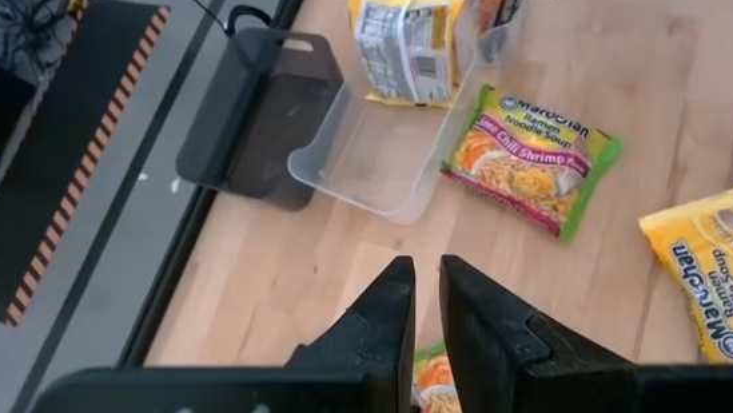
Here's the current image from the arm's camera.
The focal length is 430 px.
Prompt: How much farther away does point <111, 284> sit than point <142, 408>?
Response: 1.60 metres.

Prompt: What distance is point <2, 174> from the camera at?
Response: 2.00 metres.

Prompt: Tell me how far into the scene point <462, 218> sits, measured from the camera.
Response: 0.45 metres.

